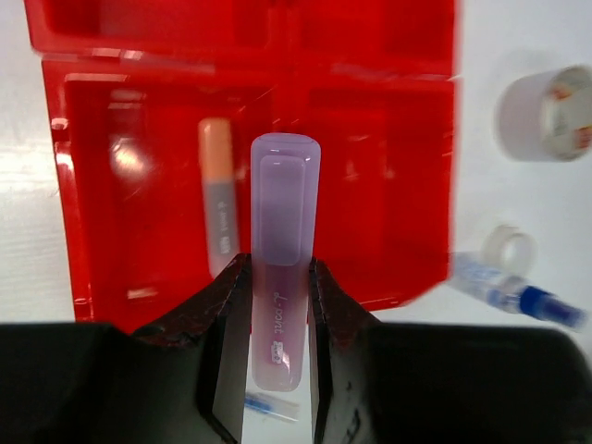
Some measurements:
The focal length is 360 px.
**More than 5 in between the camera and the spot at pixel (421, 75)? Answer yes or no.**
yes

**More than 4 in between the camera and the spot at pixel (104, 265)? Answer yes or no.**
yes

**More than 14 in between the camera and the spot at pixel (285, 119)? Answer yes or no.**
no

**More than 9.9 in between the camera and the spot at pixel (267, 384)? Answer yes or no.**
no

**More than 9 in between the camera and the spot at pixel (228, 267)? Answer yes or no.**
no

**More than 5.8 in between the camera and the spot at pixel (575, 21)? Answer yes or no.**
yes

